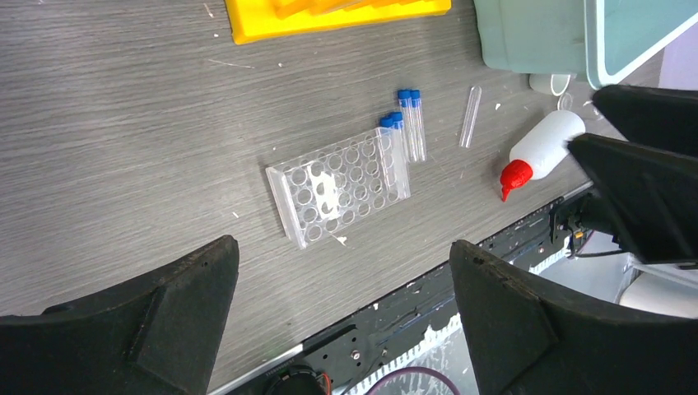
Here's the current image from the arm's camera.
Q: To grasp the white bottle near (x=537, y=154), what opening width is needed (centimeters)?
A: about 5.9 centimeters
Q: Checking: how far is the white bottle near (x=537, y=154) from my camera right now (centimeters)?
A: about 47.4 centimeters
